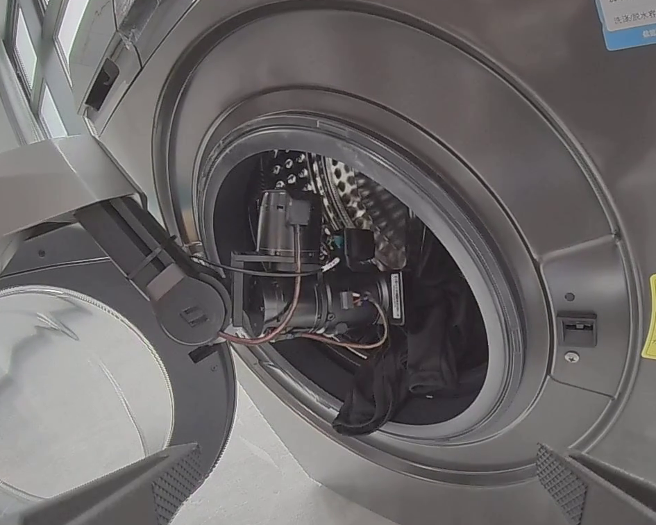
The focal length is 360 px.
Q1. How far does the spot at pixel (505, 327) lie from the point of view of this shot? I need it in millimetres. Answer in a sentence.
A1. Along the camera's viewing axis, the spot at pixel (505, 327) is 196 mm out.

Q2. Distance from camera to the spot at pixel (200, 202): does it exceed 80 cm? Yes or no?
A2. No

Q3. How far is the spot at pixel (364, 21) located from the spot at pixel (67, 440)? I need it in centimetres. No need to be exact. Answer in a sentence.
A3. Taking depth into account, the spot at pixel (364, 21) and the spot at pixel (67, 440) are 50 cm apart.

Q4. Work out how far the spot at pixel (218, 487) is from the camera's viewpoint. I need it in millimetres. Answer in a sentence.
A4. Measured from the camera, the spot at pixel (218, 487) is 747 mm away.

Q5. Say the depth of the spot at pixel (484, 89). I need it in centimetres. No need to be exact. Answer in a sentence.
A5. The spot at pixel (484, 89) is at a depth of 14 cm.

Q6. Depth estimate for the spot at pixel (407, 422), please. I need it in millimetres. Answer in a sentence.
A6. The camera sees the spot at pixel (407, 422) at a depth of 339 mm.

